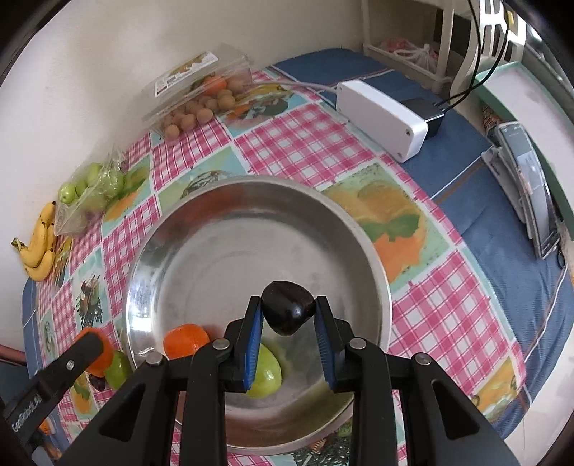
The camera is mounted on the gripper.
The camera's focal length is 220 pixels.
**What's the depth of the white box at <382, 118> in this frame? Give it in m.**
0.185 meters

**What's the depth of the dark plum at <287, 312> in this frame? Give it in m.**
0.104 meters

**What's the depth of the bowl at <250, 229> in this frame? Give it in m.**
0.204 meters

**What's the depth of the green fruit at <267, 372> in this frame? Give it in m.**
0.131 meters

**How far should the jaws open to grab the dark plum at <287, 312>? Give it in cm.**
2.6 centimeters

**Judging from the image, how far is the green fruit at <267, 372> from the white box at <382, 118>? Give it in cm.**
25.2 centimeters

